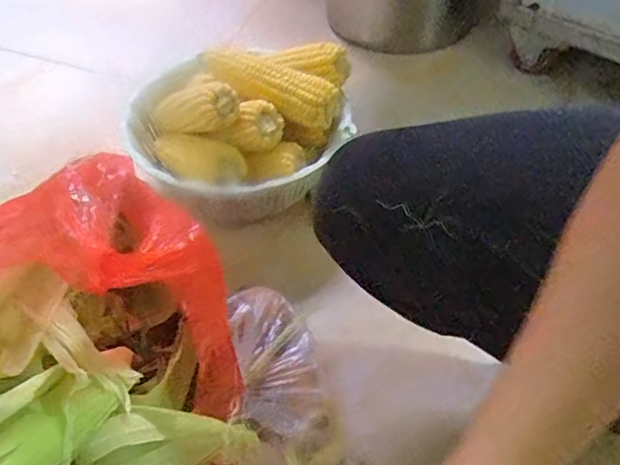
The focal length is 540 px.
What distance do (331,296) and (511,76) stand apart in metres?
0.700

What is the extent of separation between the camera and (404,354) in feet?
2.076

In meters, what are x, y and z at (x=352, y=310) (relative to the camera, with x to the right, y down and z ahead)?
(0.051, 0.094, 0.647)

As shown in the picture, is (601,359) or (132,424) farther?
(132,424)

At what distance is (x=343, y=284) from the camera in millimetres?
672

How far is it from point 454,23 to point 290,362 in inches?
31.12

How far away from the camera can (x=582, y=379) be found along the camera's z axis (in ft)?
0.929

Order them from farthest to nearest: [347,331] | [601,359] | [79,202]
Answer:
[347,331]
[79,202]
[601,359]

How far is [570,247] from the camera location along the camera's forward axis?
0.981 ft

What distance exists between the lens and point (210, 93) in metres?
0.620

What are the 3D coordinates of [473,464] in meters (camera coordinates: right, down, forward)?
(0.086, 0.122, 0.287)

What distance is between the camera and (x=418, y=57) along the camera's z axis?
3.490 ft

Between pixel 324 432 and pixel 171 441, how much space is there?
0.177 meters

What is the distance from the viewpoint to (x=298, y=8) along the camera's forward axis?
1.296 meters

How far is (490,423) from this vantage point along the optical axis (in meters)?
0.293

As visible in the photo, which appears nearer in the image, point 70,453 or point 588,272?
point 588,272

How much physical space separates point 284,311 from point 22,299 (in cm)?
26.1

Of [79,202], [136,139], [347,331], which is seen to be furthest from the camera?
[136,139]

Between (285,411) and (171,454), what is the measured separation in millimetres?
155

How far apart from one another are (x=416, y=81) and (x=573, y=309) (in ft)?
2.851

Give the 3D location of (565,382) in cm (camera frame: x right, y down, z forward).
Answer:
(13.2, 7.8, 28.5)

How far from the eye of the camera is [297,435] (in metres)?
0.472
